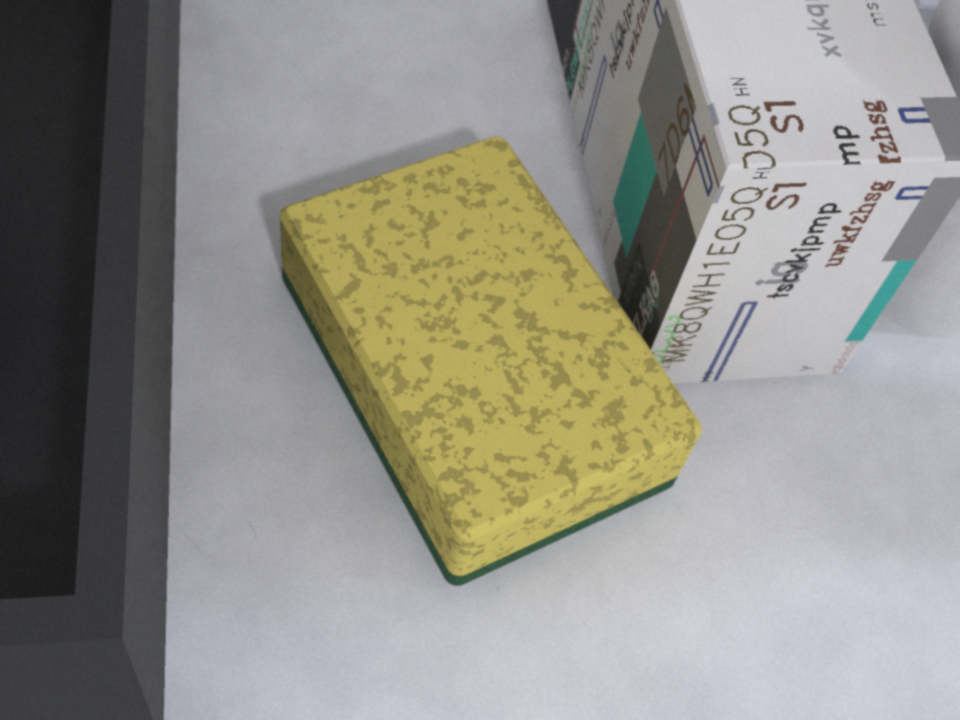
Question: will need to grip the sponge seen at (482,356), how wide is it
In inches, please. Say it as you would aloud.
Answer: three inches

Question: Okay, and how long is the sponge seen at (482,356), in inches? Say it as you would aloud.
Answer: four inches

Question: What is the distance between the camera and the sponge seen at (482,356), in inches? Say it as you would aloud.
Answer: thirteen inches

